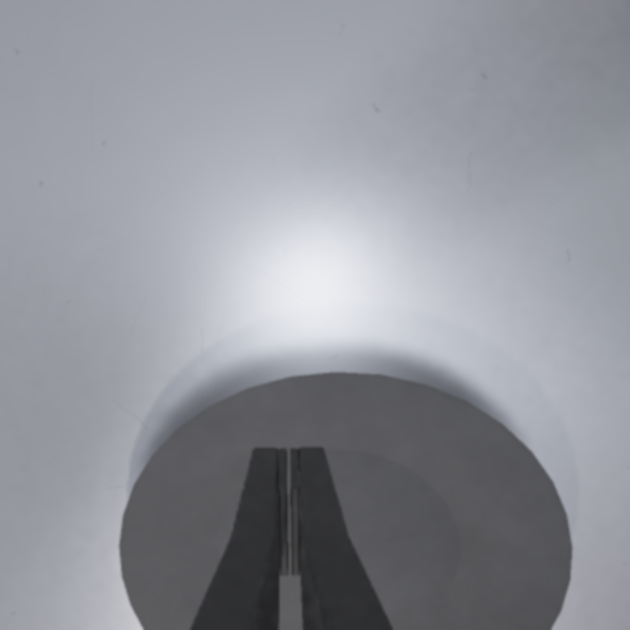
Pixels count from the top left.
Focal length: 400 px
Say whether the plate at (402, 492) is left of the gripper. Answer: No
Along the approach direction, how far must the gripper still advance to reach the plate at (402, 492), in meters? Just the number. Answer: 0.119
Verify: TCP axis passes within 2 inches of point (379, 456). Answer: No
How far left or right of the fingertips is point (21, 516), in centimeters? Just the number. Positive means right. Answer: -17.4
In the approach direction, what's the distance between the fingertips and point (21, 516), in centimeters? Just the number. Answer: 13.6
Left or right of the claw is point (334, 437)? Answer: right
